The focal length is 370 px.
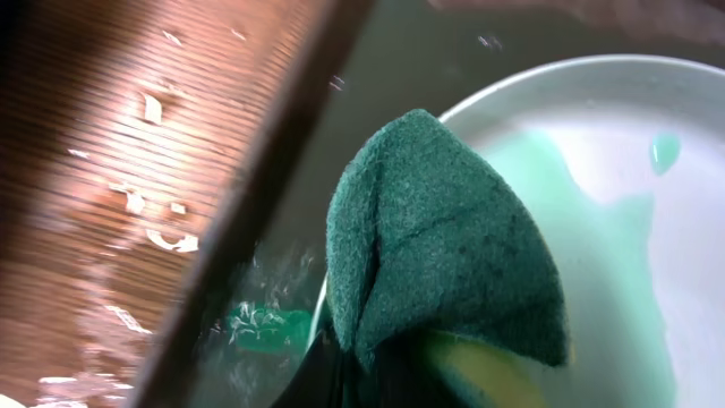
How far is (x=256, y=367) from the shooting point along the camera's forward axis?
4.38 inches

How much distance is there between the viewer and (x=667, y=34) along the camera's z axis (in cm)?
13.7

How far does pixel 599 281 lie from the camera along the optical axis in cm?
11.8

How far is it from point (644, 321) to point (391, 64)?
0.119m

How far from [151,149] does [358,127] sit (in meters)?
0.067

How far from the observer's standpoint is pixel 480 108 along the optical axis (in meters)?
0.118

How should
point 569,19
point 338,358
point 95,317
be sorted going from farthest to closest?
point 569,19
point 95,317
point 338,358

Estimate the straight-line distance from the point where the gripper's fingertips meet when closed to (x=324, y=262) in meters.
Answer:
0.029

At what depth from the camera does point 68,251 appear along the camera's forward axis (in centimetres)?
11.1

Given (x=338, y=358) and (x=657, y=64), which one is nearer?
(x=338, y=358)

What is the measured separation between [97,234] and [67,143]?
0.031 metres

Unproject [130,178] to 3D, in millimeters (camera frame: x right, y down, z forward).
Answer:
(-73, -8, 115)

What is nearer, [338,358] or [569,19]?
[338,358]

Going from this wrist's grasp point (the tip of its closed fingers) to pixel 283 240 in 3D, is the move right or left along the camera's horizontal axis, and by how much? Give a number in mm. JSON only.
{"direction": "left", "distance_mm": 24}

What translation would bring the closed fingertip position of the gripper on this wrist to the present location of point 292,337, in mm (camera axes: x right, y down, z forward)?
(-21, 7, 18)

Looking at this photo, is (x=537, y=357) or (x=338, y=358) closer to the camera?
(x=338, y=358)

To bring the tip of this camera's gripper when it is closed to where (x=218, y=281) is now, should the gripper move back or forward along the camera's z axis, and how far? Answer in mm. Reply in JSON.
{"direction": "forward", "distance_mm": 19}

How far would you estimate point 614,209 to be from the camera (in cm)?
12.0

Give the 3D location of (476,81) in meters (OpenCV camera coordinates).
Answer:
(0.040, -0.043, 0.128)

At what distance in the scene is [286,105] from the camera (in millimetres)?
123

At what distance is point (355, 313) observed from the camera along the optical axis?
0.083 m

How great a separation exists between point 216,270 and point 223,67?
0.067 metres

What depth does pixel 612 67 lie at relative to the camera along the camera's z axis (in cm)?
12.3

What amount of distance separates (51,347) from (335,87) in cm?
11.8

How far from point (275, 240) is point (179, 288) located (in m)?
0.033

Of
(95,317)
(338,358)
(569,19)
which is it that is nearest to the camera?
(338,358)

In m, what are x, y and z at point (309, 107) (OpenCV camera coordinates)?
(-0.018, -0.033, 0.123)
